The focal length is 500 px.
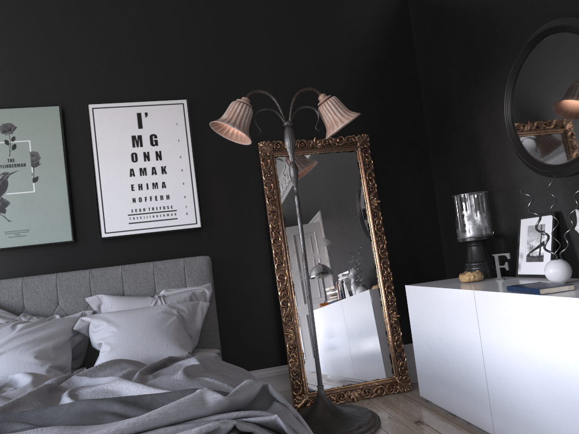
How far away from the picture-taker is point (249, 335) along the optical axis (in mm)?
4088

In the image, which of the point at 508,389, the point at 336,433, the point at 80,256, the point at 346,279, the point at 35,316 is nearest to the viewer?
the point at 508,389

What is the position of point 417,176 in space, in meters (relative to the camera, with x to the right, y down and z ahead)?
(1.15, -0.46, 4.52)

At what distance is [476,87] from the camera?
148 inches

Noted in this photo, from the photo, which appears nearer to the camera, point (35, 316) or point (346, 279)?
point (35, 316)

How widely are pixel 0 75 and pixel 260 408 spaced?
11.2ft

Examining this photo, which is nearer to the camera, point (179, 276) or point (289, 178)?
point (179, 276)

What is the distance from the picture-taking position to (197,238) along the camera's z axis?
4063 mm

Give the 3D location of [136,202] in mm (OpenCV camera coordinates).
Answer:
(-1201, -196, 3937)

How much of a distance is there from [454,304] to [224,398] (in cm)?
190

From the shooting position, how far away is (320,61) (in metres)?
4.41

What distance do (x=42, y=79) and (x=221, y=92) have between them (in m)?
1.39

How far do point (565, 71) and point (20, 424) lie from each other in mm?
3217

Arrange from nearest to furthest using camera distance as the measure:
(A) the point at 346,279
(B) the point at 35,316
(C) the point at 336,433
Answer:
(C) the point at 336,433 → (B) the point at 35,316 → (A) the point at 346,279

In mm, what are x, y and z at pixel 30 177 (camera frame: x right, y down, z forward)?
(-1959, -377, 3788)

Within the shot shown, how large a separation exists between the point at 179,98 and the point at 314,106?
1.15m

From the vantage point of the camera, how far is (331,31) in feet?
14.6

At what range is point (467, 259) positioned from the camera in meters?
3.68

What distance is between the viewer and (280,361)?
4124mm

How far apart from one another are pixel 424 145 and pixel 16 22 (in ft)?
11.6

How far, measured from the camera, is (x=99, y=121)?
12.9 feet

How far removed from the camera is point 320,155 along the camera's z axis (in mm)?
4301

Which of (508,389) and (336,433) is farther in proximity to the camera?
(336,433)
